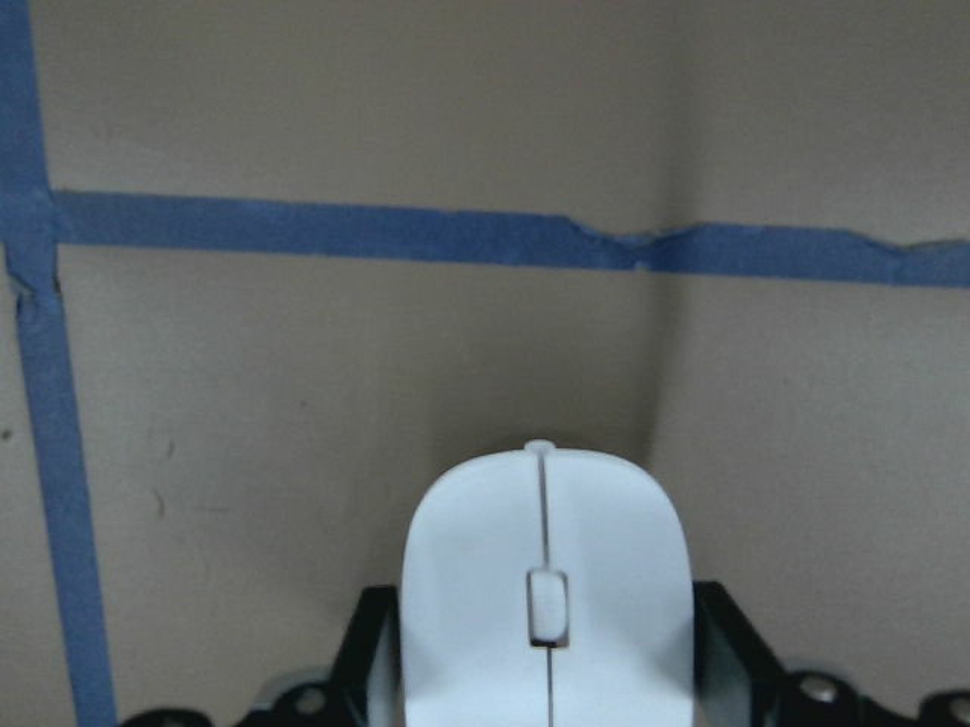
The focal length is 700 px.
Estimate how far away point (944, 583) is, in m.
0.16
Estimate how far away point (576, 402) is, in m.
0.14
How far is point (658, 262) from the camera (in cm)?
13.6
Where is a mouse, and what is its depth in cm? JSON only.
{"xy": [547, 589], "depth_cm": 13.4}
